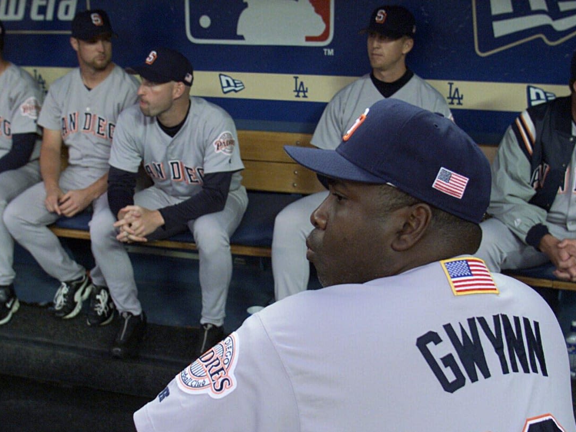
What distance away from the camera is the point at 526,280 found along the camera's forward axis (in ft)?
8.86

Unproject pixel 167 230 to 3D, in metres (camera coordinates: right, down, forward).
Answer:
(-0.49, 0.06, 2.93)

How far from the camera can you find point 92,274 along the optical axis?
325 centimetres

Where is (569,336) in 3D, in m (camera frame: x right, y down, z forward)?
(1.09, 0.47, 2.85)

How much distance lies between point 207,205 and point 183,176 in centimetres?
26

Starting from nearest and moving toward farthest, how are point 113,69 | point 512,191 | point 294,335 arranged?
point 294,335
point 512,191
point 113,69

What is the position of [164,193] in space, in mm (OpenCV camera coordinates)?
(-544, -99, 3182)

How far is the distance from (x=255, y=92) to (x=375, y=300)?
105 inches

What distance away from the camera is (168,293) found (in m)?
3.55

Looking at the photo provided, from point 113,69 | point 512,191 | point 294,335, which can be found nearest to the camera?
point 294,335

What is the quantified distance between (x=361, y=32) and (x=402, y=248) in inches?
83.4

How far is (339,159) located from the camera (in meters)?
1.06

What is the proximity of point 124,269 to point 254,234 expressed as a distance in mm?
560

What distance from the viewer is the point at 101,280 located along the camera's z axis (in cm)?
323

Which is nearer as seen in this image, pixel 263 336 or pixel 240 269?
pixel 263 336

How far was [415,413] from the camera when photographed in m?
0.87

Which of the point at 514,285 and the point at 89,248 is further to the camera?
the point at 89,248

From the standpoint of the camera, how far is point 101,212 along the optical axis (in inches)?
120

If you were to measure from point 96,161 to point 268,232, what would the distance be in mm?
969

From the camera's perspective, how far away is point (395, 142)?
101cm

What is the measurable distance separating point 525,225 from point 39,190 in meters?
2.10

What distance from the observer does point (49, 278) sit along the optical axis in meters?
3.73
